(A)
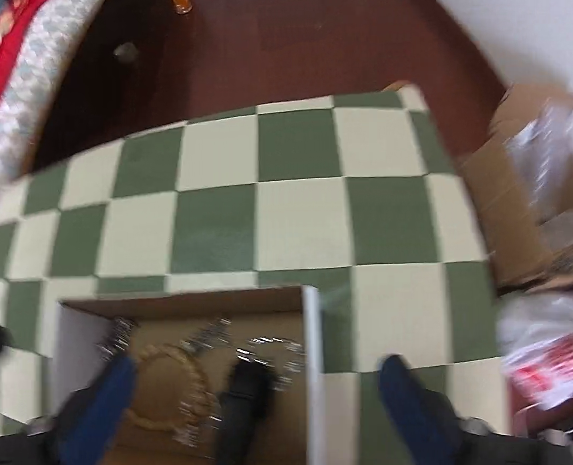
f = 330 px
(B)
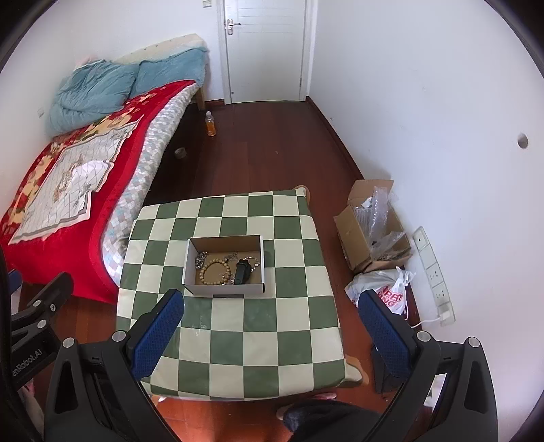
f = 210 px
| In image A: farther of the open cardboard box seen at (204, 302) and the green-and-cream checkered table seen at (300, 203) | green-and-cream checkered table |
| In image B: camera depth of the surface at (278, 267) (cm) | 51 |
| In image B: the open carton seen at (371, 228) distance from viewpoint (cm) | 95 |
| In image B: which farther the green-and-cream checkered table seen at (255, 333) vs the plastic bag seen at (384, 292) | plastic bag |
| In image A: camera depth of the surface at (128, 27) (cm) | 119 |
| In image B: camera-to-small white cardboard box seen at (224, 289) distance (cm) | 44 |
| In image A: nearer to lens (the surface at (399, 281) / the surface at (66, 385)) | surface at (66, 385) |
